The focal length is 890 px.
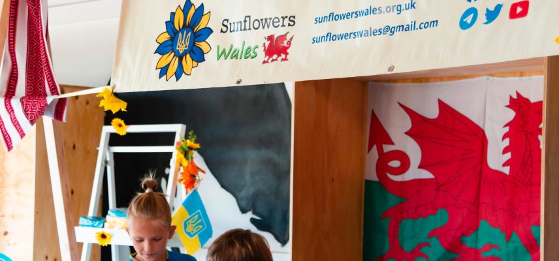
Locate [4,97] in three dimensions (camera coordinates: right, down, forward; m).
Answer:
(-1.06, -0.13, 3.42)

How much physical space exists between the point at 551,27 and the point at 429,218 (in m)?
1.64

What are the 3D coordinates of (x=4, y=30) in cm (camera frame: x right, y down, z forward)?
(-106, -39, 341)

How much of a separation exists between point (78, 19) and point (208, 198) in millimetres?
1378

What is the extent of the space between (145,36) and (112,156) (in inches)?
65.0

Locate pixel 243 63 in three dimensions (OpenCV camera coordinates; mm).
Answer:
(-123, -230, 3061)

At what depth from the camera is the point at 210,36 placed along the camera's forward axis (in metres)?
3.17

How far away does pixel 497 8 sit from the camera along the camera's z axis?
98.4 inches

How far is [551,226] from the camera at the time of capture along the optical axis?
314cm

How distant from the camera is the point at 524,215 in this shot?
3641 millimetres

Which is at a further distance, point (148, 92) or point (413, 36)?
point (148, 92)

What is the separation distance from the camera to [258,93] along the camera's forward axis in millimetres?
4632

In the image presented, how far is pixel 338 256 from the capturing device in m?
3.92

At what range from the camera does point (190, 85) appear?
125 inches

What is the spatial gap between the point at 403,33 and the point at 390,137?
1.37 m

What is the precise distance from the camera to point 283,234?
14.7ft

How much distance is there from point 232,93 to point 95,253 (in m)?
1.19

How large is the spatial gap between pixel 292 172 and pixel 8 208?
85.3 inches

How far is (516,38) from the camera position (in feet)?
8.04

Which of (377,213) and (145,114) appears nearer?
(377,213)

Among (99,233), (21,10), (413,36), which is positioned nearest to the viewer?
(413,36)

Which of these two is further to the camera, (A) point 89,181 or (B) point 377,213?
(A) point 89,181

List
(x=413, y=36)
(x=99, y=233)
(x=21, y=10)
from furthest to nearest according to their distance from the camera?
(x=99, y=233), (x=21, y=10), (x=413, y=36)
